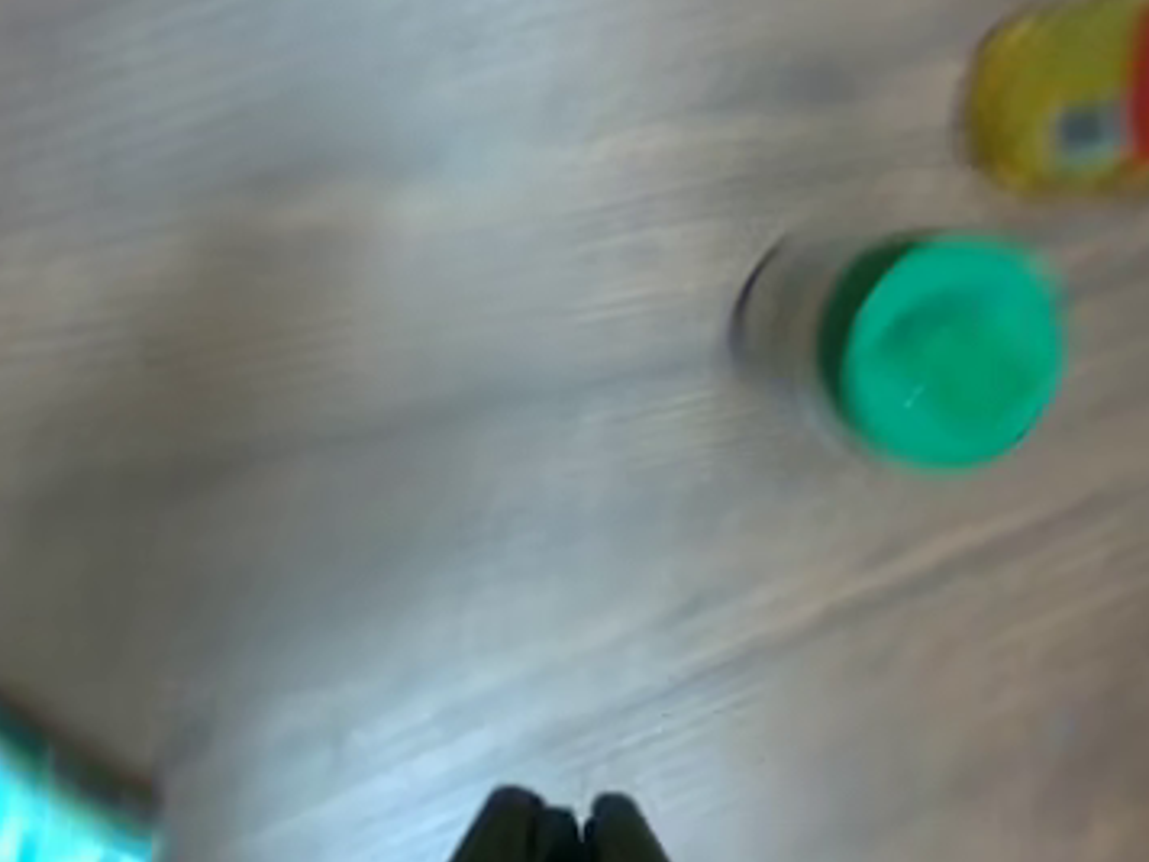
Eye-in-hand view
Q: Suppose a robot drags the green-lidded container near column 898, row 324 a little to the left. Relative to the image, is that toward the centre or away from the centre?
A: Toward the centre.
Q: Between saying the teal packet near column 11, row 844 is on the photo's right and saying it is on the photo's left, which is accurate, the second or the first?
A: The second.
